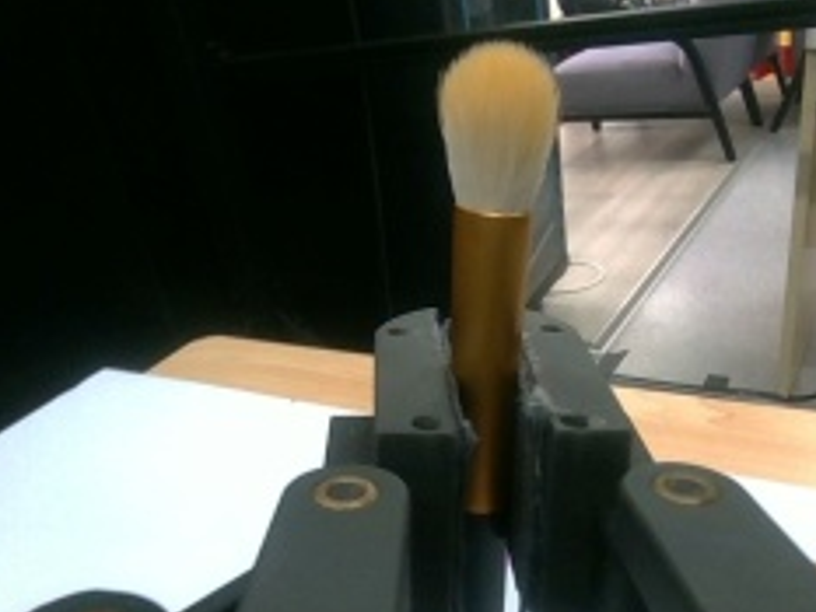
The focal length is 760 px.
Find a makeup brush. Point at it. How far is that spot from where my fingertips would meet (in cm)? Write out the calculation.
Where the fingertips would meet: pixel (475, 456), depth ≈ 11.2 cm
Makeup brush: pixel (495, 92), depth ≈ 8.6 cm
Ahead = object depth - fingertip depth = 8.6 - 11.2 = -2.6 cm
Right of the fingertips ≈ 0.0 cm
Down from the fingertips ≈ -4.3 cm
Straight-line distance = √(ahead² + right² + down²) = √((-2.6)² + 0.0² + (-4.3)²) = 5.0 cm
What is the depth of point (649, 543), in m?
0.071
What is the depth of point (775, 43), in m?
3.466
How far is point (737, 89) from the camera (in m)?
3.463
